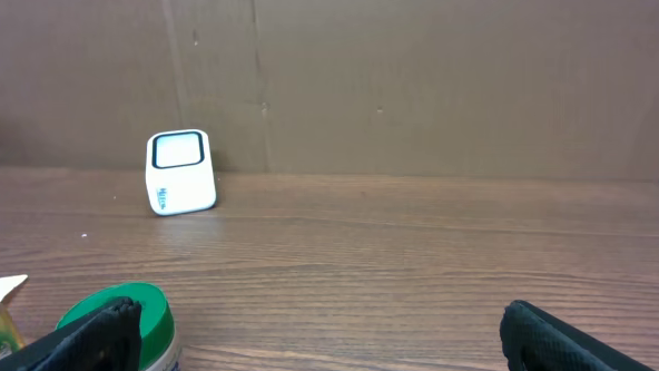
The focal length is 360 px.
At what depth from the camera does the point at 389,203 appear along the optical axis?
1.773 ft

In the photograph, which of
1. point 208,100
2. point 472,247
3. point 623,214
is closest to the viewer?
point 472,247

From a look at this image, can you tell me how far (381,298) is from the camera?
36.1 cm

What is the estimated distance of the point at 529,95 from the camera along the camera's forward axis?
0.56 metres

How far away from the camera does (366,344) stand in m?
0.31

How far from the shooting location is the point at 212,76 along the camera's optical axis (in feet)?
1.94

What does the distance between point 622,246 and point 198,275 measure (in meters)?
0.50

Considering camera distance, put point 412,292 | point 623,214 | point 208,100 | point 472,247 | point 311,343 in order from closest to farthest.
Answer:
point 311,343 < point 412,292 < point 472,247 < point 623,214 < point 208,100

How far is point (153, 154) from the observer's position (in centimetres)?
52.5

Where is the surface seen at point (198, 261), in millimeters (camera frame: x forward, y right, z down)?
(419, -152, 88)

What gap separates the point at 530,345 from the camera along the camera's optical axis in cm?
8.2

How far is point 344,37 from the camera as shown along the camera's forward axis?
1.791 feet

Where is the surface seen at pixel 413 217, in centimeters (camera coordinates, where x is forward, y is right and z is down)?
(50.2, 11.7, 4.5)

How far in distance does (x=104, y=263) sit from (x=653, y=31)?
2.572 feet

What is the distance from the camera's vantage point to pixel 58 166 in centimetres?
69.6

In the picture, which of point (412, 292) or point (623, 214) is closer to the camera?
point (412, 292)

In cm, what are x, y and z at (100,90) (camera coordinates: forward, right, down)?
(62.2, -39.7, -16.4)

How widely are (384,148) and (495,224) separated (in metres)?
0.22

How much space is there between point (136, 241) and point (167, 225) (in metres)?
0.05

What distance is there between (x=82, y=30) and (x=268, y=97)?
318 millimetres

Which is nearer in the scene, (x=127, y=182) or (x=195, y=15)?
(x=195, y=15)

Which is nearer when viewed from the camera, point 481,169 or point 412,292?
point 412,292

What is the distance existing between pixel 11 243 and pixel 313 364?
430 millimetres
